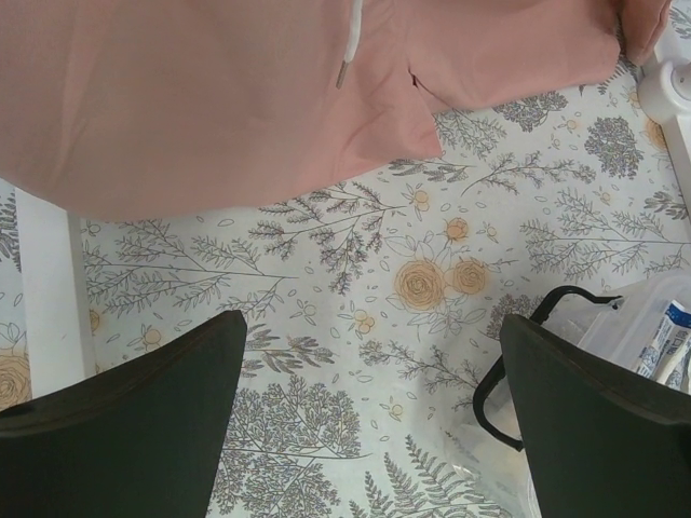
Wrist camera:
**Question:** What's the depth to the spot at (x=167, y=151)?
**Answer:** The camera sees the spot at (x=167, y=151) at a depth of 22.0 cm.

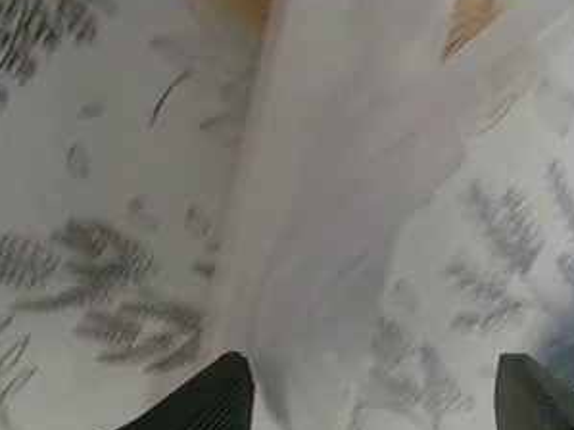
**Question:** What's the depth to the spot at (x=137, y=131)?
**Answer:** The camera sees the spot at (x=137, y=131) at a depth of 15.9 cm.

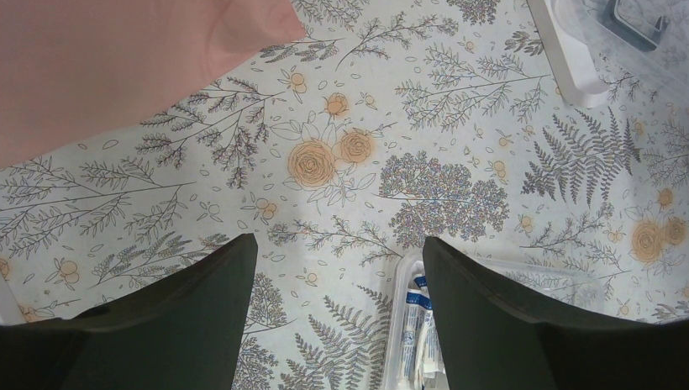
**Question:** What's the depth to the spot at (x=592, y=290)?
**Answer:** The camera sees the spot at (x=592, y=290) at a depth of 35.9 cm.

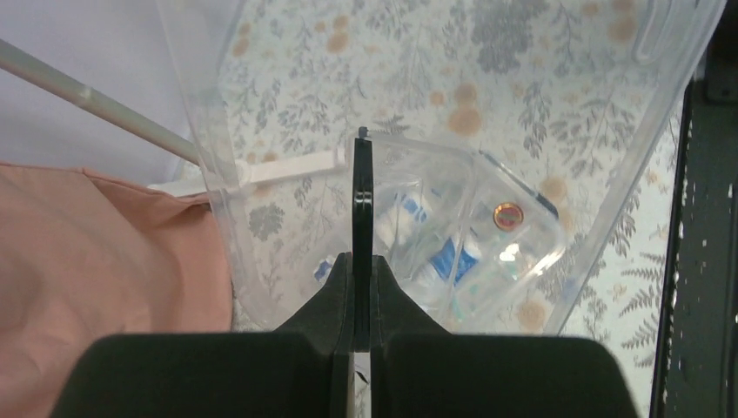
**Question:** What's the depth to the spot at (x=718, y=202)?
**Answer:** The camera sees the spot at (x=718, y=202) at a depth of 37.6 cm.

